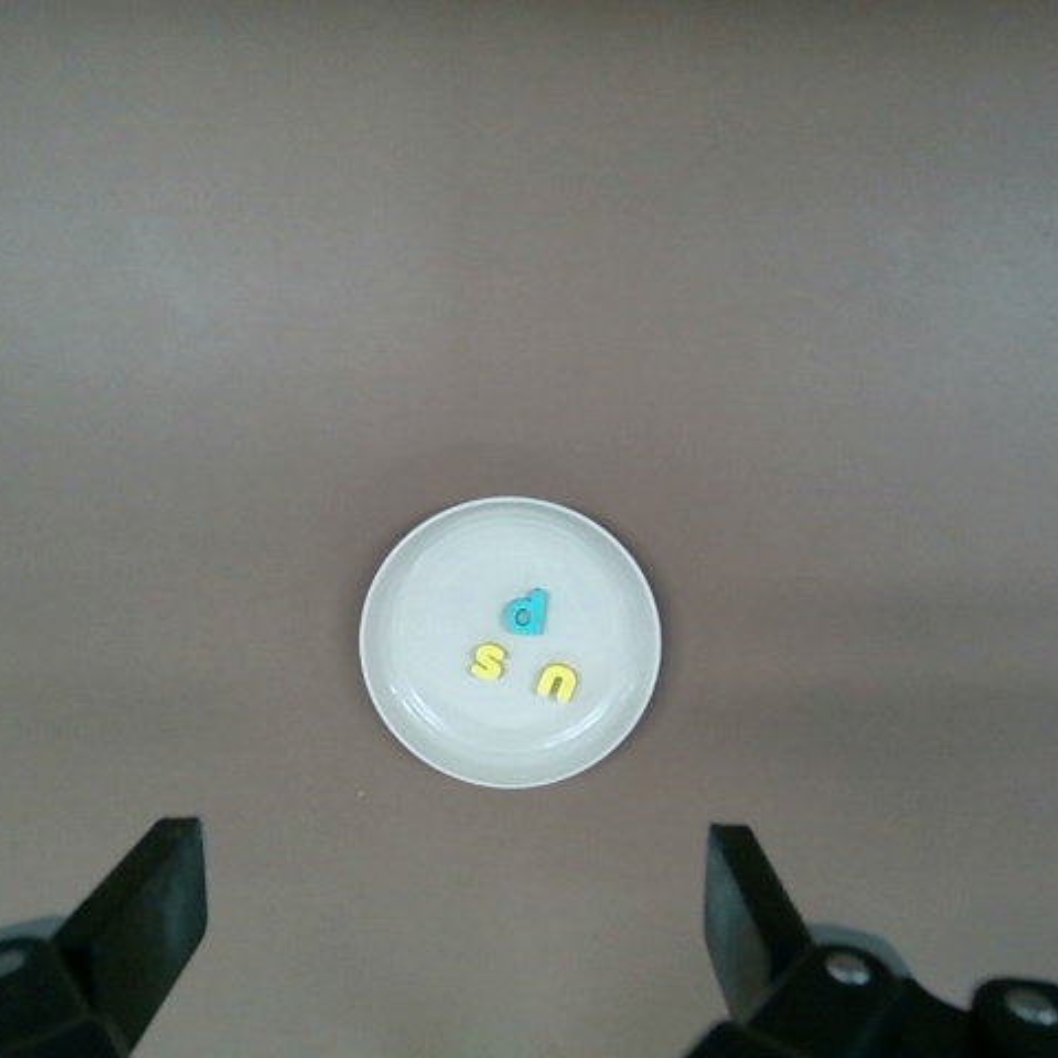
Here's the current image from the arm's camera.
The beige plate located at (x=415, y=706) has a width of 20.0 centimetres.
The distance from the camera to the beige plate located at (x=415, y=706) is 58.5 centimetres.
